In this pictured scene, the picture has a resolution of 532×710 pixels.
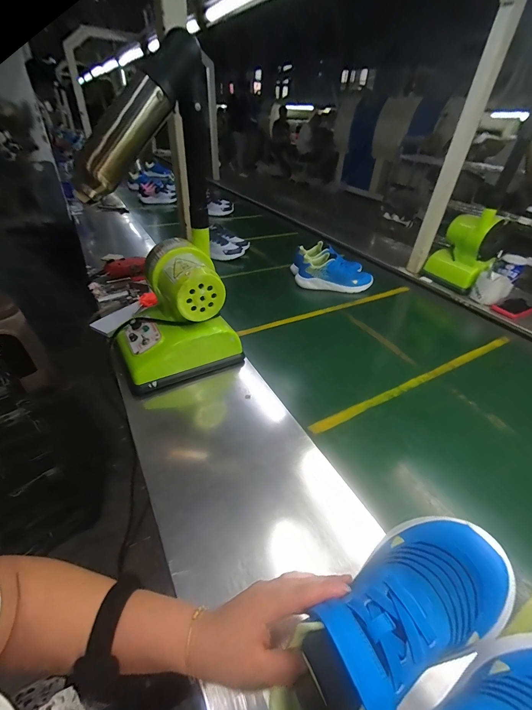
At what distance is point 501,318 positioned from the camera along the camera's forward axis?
912 millimetres

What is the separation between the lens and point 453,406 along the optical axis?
2.087 ft

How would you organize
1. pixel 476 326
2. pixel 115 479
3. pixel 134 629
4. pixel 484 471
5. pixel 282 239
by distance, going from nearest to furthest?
pixel 134 629, pixel 484 471, pixel 476 326, pixel 115 479, pixel 282 239

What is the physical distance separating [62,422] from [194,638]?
4.822 feet

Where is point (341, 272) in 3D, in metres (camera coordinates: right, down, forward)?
(0.251, -0.274, 1.028)

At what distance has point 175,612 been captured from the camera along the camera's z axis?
11.12 inches

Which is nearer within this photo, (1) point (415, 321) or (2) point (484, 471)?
(2) point (484, 471)

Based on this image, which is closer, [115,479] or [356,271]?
[356,271]

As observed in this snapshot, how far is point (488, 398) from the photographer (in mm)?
929

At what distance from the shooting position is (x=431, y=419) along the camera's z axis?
64.1 cm

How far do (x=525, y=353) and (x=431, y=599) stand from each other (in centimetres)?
90.7

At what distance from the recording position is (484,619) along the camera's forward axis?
0.220 m

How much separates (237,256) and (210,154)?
1.315 m

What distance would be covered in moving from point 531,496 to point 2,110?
1.896 m

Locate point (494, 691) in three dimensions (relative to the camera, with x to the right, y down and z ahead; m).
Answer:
(0.147, 0.217, 0.198)

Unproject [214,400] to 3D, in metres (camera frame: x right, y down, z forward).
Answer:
(-0.119, 0.107, 0.720)

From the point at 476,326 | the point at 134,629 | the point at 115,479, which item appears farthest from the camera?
the point at 115,479

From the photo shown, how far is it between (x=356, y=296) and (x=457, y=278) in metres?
0.325

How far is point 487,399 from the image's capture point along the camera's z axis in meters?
0.932

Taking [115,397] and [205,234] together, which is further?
[115,397]

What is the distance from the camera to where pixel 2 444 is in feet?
3.415

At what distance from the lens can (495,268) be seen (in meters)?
0.957

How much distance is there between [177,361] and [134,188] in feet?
6.154
